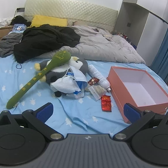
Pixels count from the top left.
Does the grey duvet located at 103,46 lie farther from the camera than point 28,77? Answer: Yes.
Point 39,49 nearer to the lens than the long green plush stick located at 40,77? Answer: No.
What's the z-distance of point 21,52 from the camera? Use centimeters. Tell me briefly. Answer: Point 21,52 has a depth from the camera of 66.6 cm.
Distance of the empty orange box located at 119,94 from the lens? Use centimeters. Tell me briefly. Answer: The camera sees the empty orange box located at 119,94 at a depth of 55.1 cm.
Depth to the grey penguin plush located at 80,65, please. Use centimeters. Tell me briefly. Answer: The grey penguin plush located at 80,65 appears at a camera distance of 64.2 cm.
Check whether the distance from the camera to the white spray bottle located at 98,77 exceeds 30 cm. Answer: Yes.
